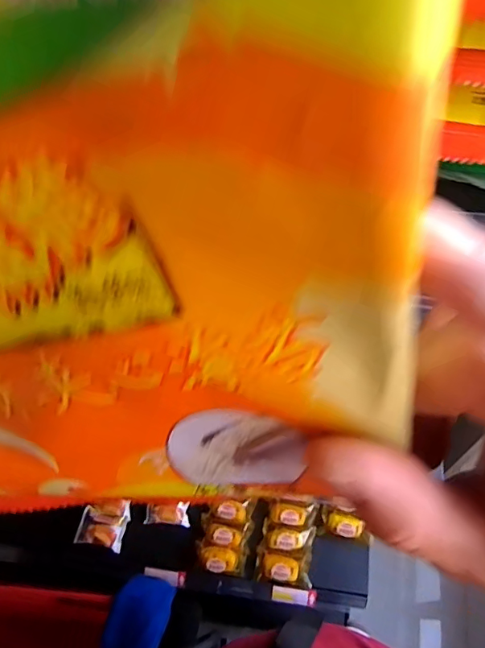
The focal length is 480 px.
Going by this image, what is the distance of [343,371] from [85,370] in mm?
54

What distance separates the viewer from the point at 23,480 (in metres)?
0.137

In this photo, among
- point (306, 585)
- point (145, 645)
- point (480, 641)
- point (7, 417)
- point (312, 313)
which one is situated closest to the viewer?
point (312, 313)

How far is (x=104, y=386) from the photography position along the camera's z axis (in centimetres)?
10.6

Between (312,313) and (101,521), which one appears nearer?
(312,313)

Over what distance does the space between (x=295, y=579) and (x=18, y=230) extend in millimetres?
1058

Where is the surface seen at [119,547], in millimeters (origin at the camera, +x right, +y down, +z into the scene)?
(-272, 496, 1048)

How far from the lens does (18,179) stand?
78 mm

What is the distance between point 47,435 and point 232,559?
99.9cm

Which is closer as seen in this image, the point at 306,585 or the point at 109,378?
the point at 109,378

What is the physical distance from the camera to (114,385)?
10.6cm

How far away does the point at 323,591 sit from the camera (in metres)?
0.992

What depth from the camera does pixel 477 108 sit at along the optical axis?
0.561ft

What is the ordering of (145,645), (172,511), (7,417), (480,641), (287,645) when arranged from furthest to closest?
1. (480,641)
2. (172,511)
3. (145,645)
4. (287,645)
5. (7,417)

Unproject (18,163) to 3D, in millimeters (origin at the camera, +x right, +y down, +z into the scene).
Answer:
(-34, -24, 76)

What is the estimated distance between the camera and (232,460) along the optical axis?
0.407 ft

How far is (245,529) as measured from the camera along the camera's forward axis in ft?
3.420

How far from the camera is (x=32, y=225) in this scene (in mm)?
83

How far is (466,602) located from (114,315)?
5.368 feet

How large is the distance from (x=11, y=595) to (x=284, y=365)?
0.931 metres

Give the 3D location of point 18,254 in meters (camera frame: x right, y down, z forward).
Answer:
(-0.039, -0.012, 0.088)

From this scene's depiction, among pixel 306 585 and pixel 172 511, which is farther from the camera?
pixel 172 511

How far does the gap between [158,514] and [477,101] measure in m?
1.075
